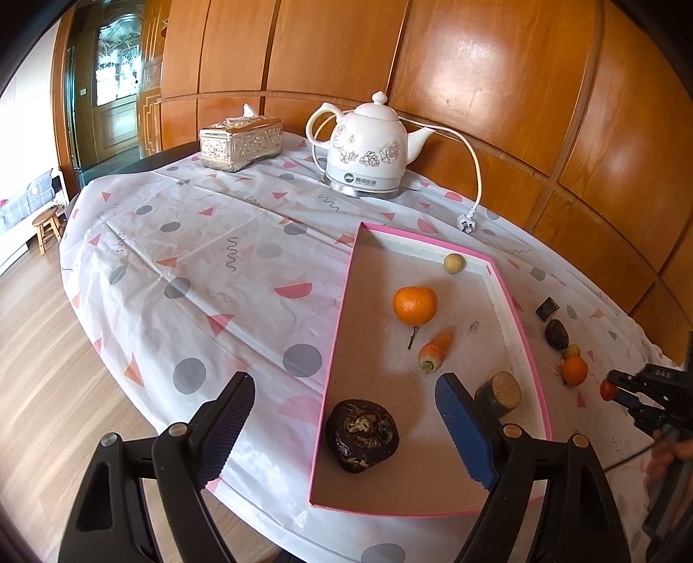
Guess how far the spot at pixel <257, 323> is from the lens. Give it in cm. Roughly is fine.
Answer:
22 centimetres
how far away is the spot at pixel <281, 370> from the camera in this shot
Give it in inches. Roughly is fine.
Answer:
8 inches
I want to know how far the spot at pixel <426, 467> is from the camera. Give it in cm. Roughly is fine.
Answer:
16 centimetres
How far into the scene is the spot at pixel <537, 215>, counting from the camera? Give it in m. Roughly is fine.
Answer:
0.43 metres
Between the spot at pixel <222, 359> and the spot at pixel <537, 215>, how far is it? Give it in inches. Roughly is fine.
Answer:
24 inches
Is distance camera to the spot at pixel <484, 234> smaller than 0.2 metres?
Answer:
Nope
